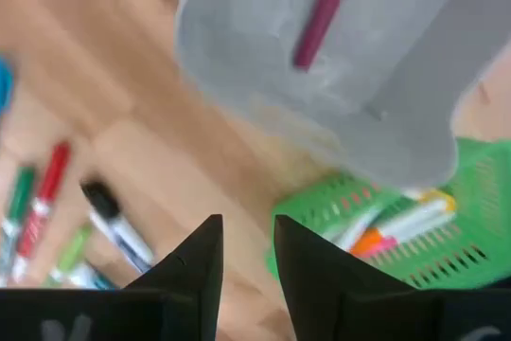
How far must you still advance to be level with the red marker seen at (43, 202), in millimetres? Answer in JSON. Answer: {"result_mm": 102}
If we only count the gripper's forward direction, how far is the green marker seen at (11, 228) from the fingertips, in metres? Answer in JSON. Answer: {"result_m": 0.102}
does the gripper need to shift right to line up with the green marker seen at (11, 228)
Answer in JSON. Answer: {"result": false}
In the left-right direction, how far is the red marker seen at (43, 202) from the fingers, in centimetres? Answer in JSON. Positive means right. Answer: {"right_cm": -13.8}
